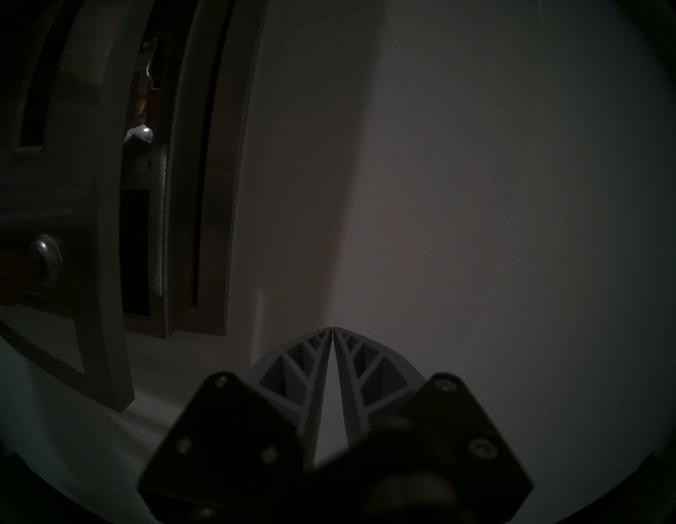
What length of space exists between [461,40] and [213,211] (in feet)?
0.843

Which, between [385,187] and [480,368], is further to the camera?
[480,368]

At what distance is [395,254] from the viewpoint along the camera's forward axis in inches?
8.96

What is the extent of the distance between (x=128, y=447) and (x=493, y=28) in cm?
57.7

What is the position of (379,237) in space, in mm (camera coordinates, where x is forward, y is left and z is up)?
(223, -36, 21)

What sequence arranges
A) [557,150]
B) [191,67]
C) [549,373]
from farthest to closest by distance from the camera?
[549,373]
[557,150]
[191,67]

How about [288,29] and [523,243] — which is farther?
[523,243]

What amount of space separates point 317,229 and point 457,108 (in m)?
0.160

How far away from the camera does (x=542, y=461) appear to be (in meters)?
0.322

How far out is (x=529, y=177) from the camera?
0.227 meters

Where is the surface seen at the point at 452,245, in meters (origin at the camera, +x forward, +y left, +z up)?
(0.233, -0.105, 0.015)

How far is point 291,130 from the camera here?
195 millimetres

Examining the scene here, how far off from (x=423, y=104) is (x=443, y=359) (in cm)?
24.1

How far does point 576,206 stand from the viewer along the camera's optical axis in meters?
0.239

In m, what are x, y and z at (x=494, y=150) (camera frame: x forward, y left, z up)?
(0.218, -0.141, 0.100)

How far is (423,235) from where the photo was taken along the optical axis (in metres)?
0.227

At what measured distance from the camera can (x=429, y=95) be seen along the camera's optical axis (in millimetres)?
202

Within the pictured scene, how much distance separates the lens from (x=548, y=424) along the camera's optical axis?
0.991ft

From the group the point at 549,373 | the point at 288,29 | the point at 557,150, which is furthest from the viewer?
the point at 549,373

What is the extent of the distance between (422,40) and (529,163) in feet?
0.489

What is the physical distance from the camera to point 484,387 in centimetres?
27.3

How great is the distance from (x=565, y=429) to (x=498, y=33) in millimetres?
522
